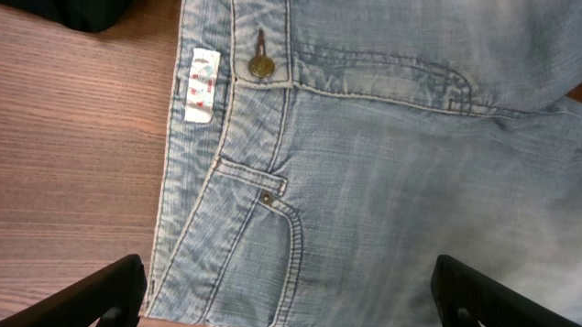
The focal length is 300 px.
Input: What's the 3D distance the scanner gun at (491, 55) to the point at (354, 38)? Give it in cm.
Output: Not in view.
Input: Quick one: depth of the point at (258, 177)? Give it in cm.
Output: Approx. 22.0 cm.
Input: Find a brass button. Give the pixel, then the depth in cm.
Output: (263, 66), 21.2 cm
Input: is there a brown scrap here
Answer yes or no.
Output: No.
